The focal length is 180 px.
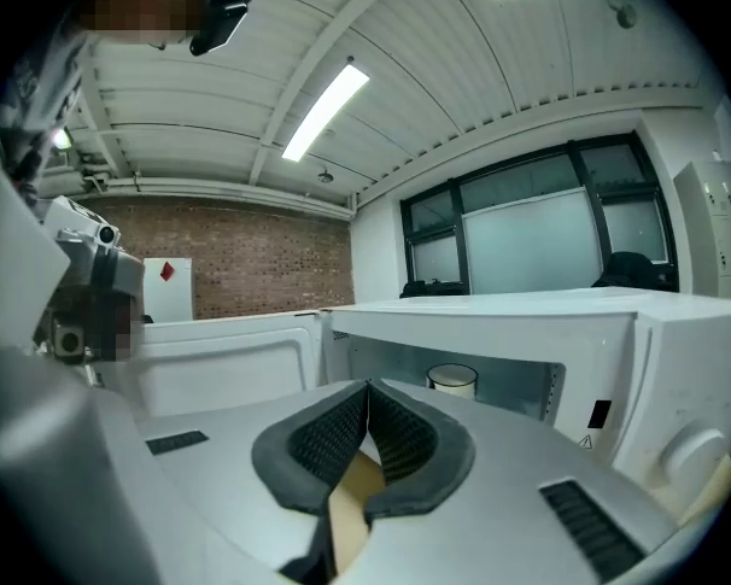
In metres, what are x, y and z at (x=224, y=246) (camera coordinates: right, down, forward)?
(-2.019, -0.651, 2.222)

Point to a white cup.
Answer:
(451, 378)

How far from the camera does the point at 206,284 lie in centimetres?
205.6

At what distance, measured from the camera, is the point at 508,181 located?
1820 mm

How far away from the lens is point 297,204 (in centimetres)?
268.4

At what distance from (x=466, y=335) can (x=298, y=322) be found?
22.7 cm

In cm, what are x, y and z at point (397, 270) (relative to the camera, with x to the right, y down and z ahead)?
(51.0, -34.8, 287.9)

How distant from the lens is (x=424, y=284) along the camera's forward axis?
242.0 centimetres

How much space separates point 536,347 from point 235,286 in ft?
9.763

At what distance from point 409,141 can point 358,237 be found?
191.4 centimetres

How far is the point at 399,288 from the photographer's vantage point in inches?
113.62

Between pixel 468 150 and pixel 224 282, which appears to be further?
pixel 224 282

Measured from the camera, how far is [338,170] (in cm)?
249.8

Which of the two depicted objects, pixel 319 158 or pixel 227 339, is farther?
pixel 319 158

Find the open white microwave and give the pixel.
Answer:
(662,346)

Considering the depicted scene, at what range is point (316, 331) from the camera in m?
0.283

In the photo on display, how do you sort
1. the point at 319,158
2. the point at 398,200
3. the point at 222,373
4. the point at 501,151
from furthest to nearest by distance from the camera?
the point at 398,200
the point at 319,158
the point at 501,151
the point at 222,373

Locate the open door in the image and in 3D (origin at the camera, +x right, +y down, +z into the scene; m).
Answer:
[227,358], at (-0.191, 0.092, 0.212)

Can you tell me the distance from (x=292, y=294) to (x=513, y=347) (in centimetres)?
305.5

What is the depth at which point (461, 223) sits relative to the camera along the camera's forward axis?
2.290 metres
